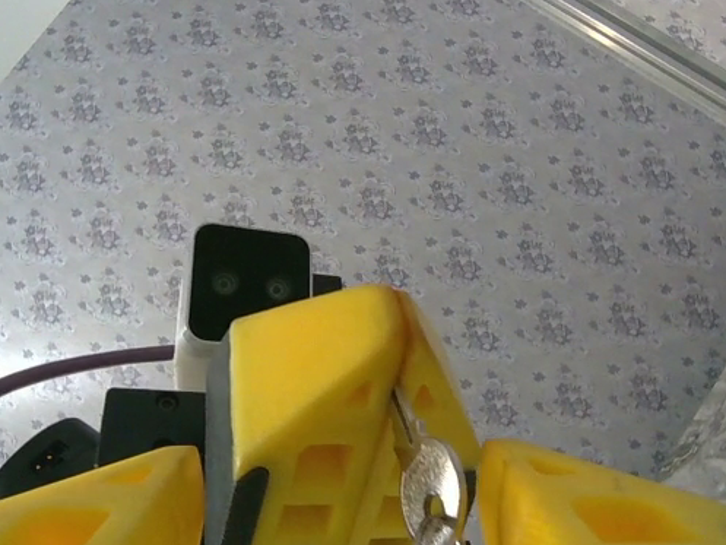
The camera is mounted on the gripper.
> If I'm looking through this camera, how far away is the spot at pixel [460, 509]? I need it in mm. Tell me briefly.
It's 87 millimetres away.
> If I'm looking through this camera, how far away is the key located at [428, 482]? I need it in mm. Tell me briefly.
It's 91 millimetres away.
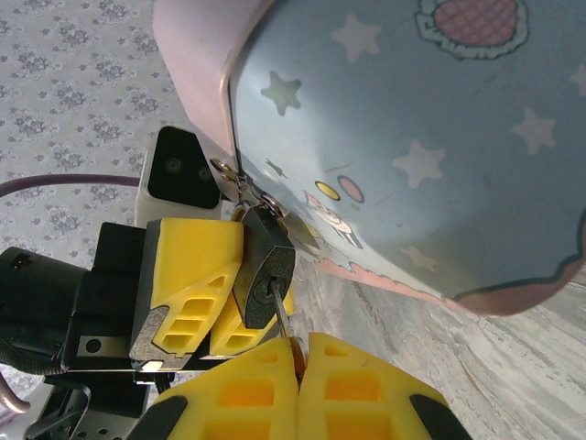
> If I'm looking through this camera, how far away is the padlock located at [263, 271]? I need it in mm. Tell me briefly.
It's 111 millimetres away.
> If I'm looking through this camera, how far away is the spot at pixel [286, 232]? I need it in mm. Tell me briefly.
It's 116 millimetres away.
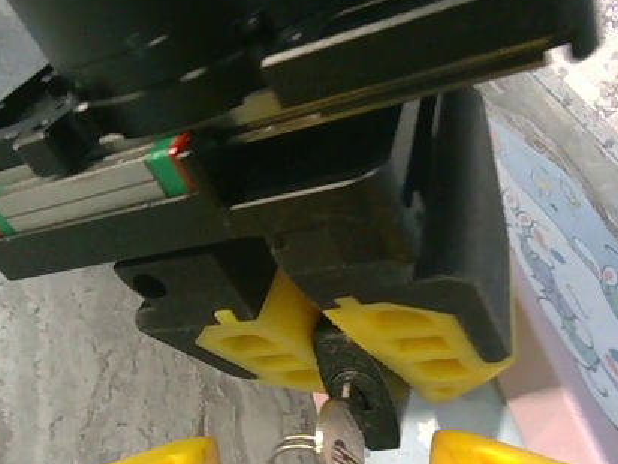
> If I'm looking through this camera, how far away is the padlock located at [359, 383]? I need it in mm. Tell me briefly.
It's 113 millimetres away.
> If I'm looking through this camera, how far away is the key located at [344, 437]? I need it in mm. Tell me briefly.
It's 105 millimetres away.
